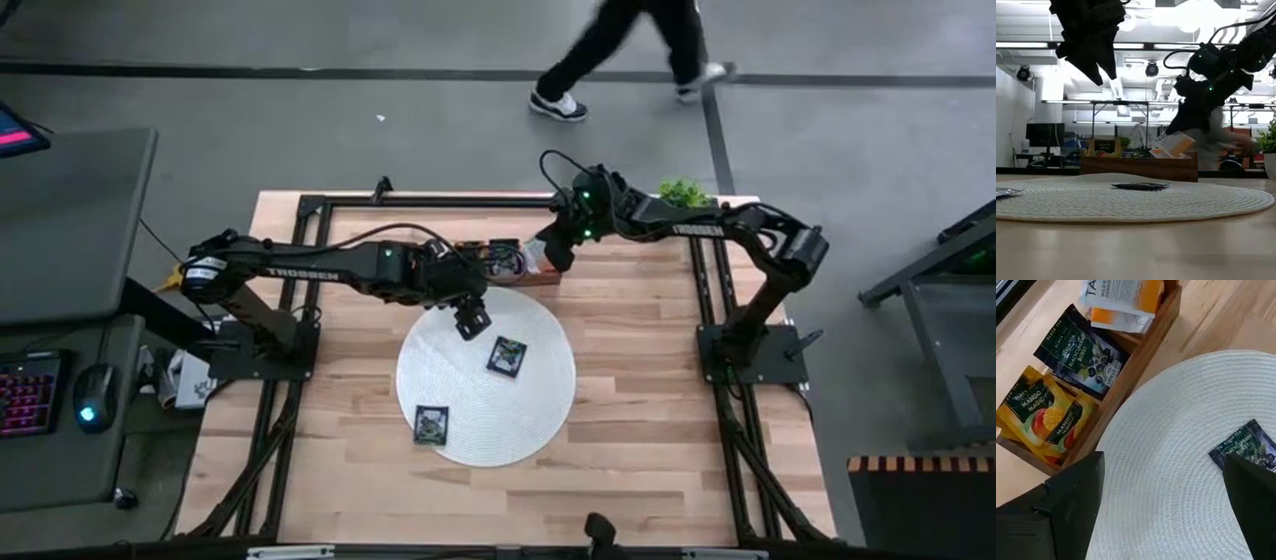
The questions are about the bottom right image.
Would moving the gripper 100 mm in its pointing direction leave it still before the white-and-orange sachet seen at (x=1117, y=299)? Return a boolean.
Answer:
true
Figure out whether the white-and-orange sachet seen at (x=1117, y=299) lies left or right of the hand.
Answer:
Left, judging by the image.
